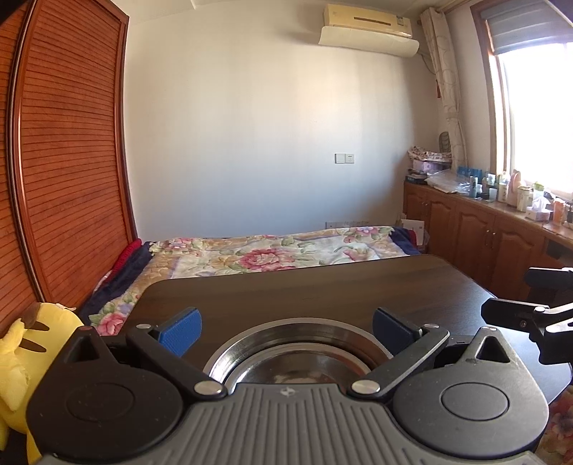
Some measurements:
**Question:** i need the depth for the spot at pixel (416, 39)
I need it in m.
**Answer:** I'd say 1.720 m.

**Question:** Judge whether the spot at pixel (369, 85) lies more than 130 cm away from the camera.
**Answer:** yep

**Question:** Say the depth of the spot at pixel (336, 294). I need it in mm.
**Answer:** Close to 464 mm.

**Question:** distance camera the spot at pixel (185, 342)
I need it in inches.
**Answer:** Estimated at 4.6 in.

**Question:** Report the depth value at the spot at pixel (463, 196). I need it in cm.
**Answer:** About 153.2 cm from the camera.

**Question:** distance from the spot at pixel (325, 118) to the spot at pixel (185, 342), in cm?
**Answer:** Around 226.4 cm, point to point.

